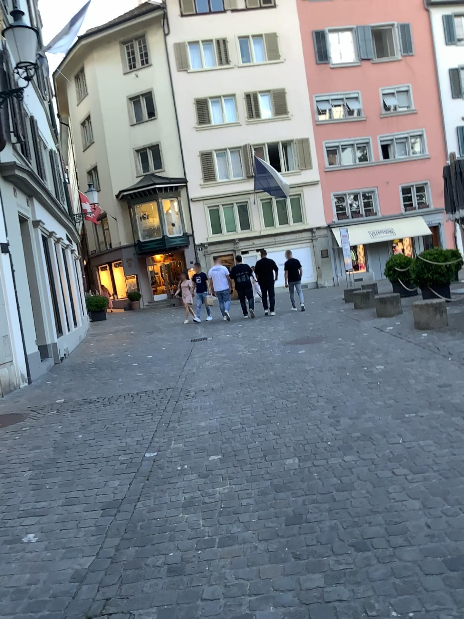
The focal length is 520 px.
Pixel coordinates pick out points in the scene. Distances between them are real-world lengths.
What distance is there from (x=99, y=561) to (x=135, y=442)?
1.78 metres

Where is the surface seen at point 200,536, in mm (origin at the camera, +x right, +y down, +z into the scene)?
(-150, 1161, 2559)

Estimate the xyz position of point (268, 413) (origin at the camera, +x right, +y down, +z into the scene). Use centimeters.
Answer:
(33, 96, 449)

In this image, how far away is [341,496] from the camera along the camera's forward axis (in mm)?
2746

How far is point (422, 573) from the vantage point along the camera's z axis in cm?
201

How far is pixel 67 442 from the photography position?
4453mm

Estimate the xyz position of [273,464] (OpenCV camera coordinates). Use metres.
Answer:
(0.27, 1.05, 3.35)

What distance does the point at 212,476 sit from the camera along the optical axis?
3.31 meters

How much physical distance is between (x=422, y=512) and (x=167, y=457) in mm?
1948

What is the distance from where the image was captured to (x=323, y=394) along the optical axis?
15.7ft

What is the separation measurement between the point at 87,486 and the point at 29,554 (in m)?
0.82

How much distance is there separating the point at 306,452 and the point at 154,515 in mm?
1110

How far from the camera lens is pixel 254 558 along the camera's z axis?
7.52 ft

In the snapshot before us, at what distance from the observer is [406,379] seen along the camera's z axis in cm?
479

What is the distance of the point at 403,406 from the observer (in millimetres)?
4109

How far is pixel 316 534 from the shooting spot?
240 cm
